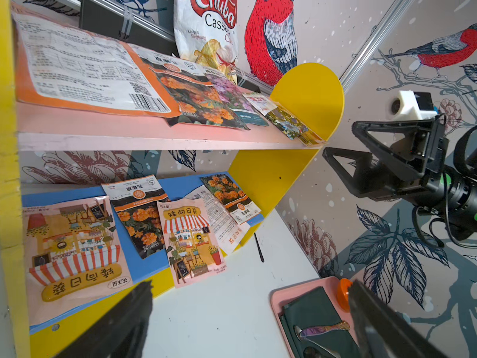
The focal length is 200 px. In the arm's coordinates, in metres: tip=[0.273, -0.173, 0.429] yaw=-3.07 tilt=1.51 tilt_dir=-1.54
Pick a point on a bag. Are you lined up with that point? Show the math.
Bag: at (205, 19)
Spot straight below the gripper: (233, 307)
Error right in the image ≈ -0.136 m
Error up in the image ≈ 0.408 m
Image right, in the arm's axes = (cos(yaw), sin(yaw)) = (cos(-3.07), sin(-3.07)) = (-0.997, -0.072)
Image up, in the arm's axes = (-sin(yaw), cos(yaw)) = (0.072, -0.997)
Move = error right × image right + error up × image up = -0.136 × (-0.997, -0.072) + 0.408 × (0.072, -0.997) = (0.165, -0.397) m
Target = tip + move = (0.273, -0.173) + (0.165, -0.397) = (0.438, -0.570) m
Length of the move = √(0.165² + (-0.397)²) = 0.430 m
Lined up (within 0.02 m)? 0.430 ≥ 0.02, so no
